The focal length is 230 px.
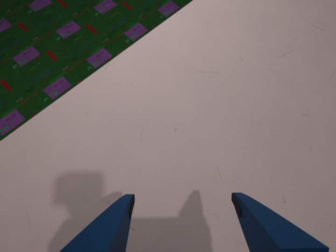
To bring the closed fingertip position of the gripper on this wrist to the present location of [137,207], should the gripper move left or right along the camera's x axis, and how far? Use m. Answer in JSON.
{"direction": "left", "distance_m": 0.043}

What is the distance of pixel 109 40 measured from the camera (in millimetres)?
1376

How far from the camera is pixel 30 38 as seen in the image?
1.35 meters

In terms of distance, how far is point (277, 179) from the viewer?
262 mm

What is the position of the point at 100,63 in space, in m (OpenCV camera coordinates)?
(-0.378, -0.349, 1.310)

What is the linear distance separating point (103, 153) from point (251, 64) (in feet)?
0.74

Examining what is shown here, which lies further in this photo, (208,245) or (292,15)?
(292,15)

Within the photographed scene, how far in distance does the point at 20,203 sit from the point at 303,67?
38.1 centimetres

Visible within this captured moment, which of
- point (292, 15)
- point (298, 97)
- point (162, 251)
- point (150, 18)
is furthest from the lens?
point (150, 18)

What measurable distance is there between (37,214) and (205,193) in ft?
0.56

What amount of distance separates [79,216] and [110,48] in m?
1.27

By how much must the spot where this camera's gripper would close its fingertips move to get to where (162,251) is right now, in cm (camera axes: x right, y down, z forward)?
(-1.6, 7.0, 5.6)

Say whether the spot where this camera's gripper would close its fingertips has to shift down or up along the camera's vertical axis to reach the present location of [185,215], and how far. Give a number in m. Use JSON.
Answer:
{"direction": "down", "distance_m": 0.040}

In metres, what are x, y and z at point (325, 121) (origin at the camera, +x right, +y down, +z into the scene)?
(0.197, -0.006, 0.293)

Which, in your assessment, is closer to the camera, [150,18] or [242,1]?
[242,1]

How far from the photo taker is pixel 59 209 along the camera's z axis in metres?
0.24

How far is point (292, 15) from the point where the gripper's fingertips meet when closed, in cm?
34.0

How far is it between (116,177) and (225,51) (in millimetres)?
221

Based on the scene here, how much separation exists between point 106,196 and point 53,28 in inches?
56.95

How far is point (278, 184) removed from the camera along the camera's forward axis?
0.26 metres

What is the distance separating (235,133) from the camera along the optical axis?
280 millimetres

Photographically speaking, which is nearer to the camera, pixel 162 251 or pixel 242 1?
pixel 162 251

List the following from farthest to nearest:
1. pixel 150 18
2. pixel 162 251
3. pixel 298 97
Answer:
pixel 150 18
pixel 298 97
pixel 162 251

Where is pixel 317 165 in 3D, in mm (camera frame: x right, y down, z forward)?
(173, 46, 271)

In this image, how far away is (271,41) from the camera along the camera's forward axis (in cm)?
33.7

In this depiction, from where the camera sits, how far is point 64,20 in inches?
55.53

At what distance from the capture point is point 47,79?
1.25m
